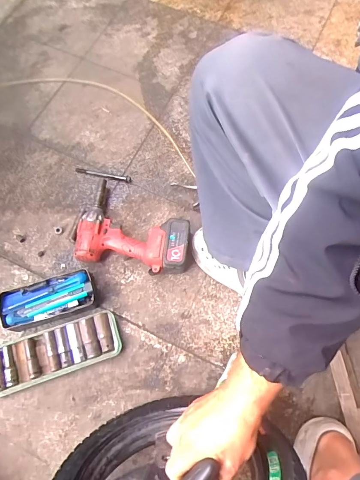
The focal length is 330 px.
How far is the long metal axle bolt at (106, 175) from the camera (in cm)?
84.3
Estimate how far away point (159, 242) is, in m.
0.718
